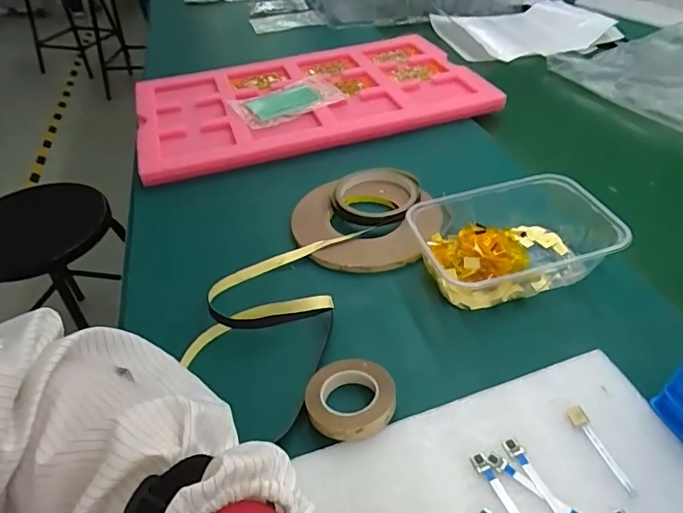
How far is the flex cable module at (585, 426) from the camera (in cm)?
31.2
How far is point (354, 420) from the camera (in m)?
0.34
